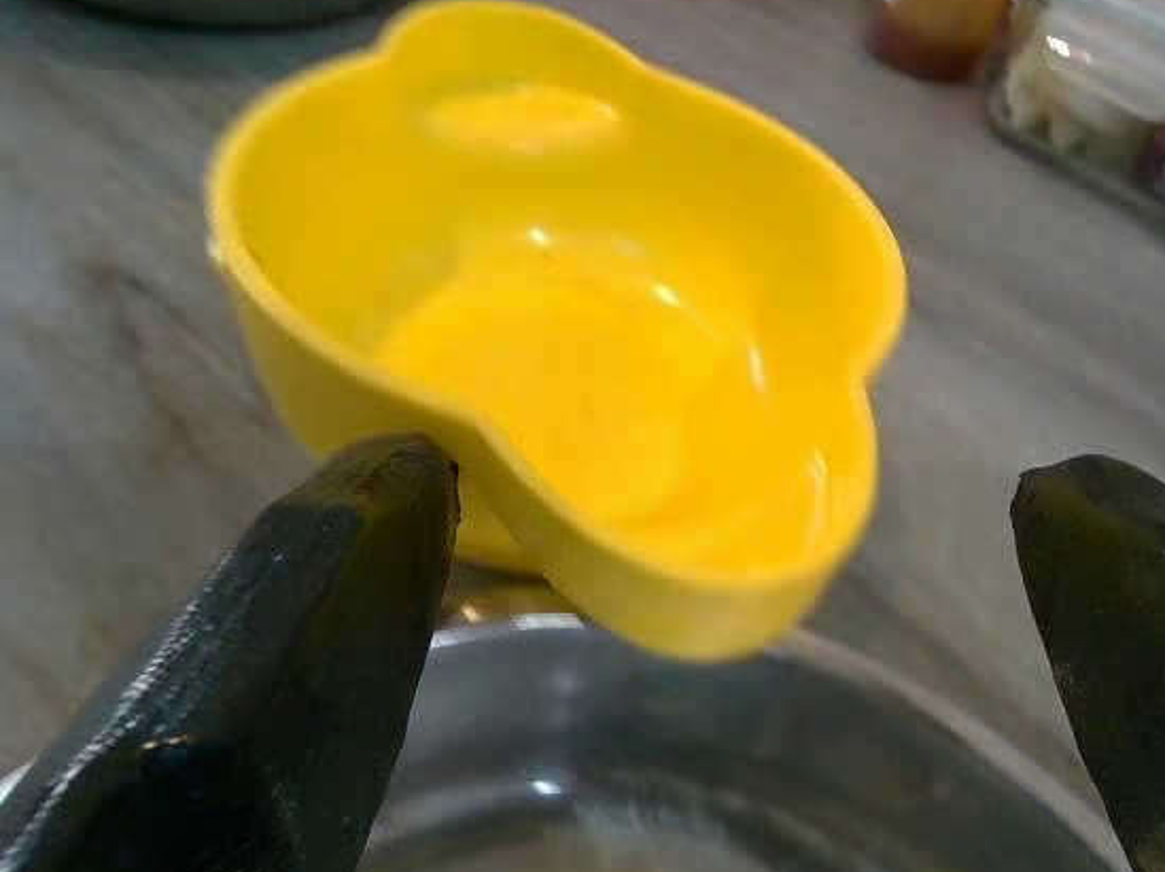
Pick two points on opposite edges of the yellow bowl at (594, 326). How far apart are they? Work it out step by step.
Actual span ≈ 10.5 cm
Edges: (225, 139), (874, 468)
Span in the image = sqrt((874 - 225)^2 + (468 - 139)^2) = 728 px
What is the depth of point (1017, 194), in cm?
29.0
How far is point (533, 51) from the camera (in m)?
0.163
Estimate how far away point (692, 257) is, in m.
0.174
